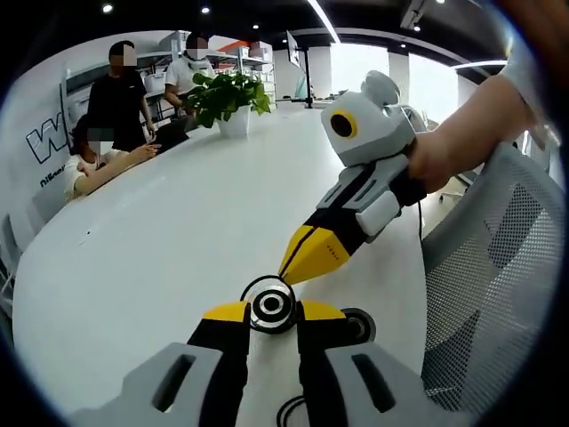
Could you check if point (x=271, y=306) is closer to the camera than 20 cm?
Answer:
Yes.
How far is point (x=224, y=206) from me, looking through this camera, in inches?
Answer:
Approximately 11.9 in.
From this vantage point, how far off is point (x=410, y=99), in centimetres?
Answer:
Approximately 343.1 cm.
